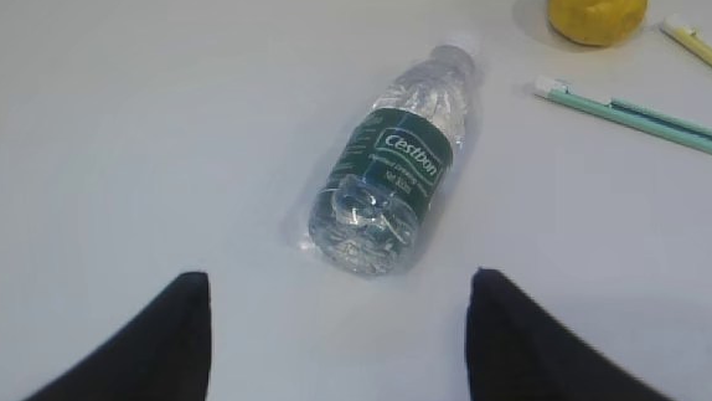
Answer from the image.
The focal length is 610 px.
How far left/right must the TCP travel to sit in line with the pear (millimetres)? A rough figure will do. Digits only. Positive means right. 180
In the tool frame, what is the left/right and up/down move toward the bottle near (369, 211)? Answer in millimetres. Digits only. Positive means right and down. (18, 73)
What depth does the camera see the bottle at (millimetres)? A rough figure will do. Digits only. 325
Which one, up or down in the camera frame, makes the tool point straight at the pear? up
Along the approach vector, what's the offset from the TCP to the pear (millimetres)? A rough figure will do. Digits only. 331
